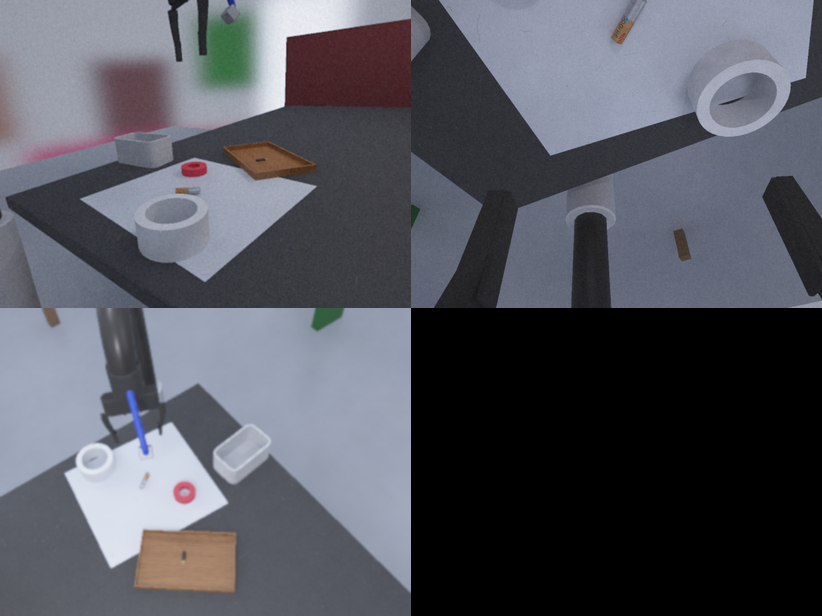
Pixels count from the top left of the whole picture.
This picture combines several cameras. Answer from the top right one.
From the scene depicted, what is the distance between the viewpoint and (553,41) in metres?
0.34

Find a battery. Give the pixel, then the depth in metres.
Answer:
[628, 20], 0.319 metres

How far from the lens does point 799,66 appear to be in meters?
0.39

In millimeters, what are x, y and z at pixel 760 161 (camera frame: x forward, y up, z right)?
(1933, -50, 894)

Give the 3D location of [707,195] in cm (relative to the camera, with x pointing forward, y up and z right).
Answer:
(214.3, -28.9, 62.5)

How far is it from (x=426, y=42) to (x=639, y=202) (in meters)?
1.91

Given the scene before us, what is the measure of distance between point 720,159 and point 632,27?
1.68 meters

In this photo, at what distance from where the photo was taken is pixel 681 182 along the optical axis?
2023mm

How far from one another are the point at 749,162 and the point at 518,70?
6.009 feet

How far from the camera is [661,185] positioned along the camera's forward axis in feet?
6.67

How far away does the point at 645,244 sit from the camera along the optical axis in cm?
254.8

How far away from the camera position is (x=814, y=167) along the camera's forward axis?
2.00m

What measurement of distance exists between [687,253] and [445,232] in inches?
69.15

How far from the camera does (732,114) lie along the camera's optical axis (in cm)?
40.4

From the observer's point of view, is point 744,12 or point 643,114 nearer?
point 744,12

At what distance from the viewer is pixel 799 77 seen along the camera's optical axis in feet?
1.30

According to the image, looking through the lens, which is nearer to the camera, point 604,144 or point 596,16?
point 596,16

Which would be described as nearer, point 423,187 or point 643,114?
point 643,114
